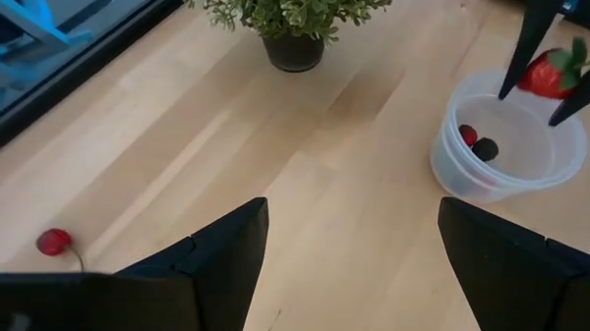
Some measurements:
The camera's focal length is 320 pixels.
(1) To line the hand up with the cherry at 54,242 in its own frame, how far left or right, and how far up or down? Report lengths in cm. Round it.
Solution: To center the cherry at 54,242 on the tool axis, the gripper moves 22 centimeters left and 9 centimeters down.
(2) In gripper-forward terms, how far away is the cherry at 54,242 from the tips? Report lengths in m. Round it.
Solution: Close to 0.12 meters.
